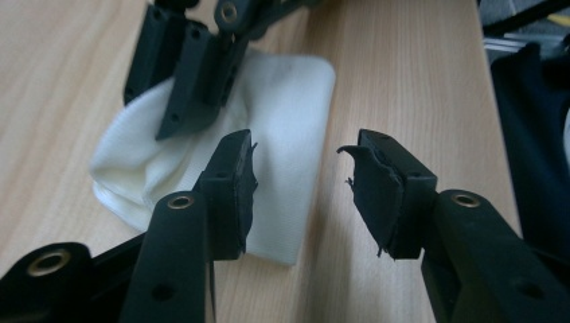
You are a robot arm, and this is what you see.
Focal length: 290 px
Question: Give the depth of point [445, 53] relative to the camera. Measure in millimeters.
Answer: Estimated at 168mm.

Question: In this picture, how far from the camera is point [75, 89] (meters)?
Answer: Maybe 0.159m.

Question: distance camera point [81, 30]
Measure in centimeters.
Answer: It's 18.0cm away.

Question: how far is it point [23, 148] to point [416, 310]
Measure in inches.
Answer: About 7.5in apart.

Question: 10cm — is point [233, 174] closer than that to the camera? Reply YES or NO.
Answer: YES

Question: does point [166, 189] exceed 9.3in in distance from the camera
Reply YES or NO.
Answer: NO

